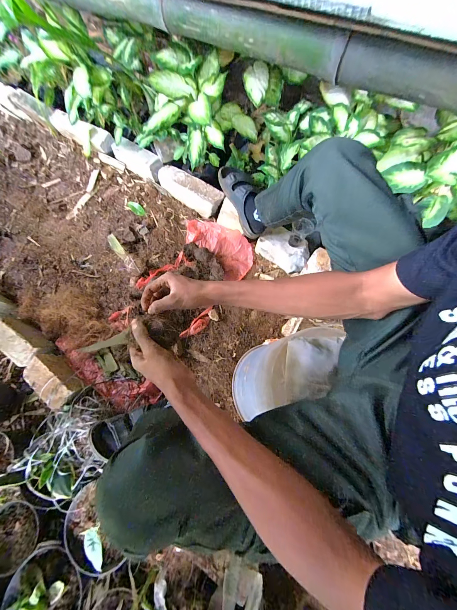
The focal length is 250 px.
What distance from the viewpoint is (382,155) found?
73.9 centimetres

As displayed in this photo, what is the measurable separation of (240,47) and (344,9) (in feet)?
0.802

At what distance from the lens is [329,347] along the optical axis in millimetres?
535

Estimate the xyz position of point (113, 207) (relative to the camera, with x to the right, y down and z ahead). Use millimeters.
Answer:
(-558, -476, 1082)

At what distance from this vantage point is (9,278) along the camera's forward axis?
0.946 metres

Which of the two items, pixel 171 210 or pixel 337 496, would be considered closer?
pixel 337 496

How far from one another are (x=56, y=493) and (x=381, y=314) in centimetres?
84.9

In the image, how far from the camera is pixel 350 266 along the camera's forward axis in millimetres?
445

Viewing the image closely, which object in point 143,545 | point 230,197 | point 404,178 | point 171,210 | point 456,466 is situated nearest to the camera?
point 456,466

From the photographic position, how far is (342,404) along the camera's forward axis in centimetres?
42.7

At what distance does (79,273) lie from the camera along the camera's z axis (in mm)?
968

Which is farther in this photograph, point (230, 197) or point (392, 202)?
point (230, 197)

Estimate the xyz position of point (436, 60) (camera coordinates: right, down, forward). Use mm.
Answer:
(248, -298, 293)

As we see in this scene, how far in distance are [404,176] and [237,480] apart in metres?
0.785

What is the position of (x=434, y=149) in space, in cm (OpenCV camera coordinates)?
(57.9, -45.1, 71.6)

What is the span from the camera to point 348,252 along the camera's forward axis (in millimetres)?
435

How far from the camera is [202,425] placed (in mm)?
332

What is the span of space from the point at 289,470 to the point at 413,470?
0.422 ft

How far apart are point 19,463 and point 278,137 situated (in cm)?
124.4

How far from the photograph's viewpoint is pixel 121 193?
1.078m

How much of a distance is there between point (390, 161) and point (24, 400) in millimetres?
1409

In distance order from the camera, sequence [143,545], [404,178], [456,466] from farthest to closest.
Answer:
[404,178], [143,545], [456,466]

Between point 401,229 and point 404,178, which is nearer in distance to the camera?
point 401,229
